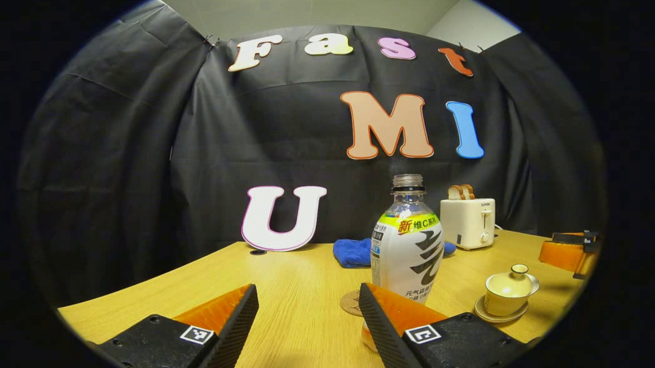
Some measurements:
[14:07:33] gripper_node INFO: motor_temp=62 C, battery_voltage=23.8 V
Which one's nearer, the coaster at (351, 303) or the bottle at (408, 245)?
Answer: bottle
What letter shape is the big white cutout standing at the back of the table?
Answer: The letter U
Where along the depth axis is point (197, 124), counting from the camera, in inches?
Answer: 25.1
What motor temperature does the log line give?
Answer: 62 C
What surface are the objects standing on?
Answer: A light wooden table
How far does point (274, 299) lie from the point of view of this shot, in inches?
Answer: 10.0
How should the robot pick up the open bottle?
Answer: Grip it gently around the body and keep it upright, since it has no cap on.
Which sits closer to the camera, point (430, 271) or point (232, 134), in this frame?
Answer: point (430, 271)
